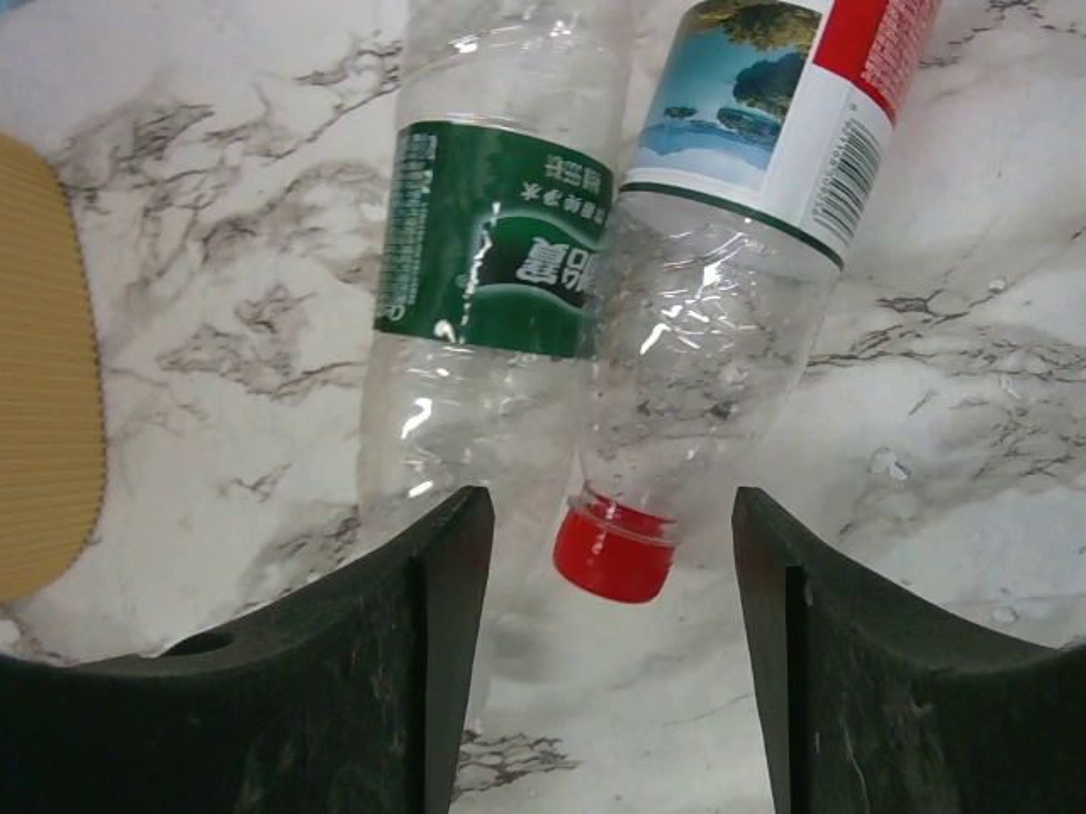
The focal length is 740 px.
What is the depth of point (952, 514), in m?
0.212
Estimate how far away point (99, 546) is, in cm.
29.5
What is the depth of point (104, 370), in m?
0.296
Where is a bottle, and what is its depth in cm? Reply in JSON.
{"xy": [749, 182], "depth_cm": 16.6}
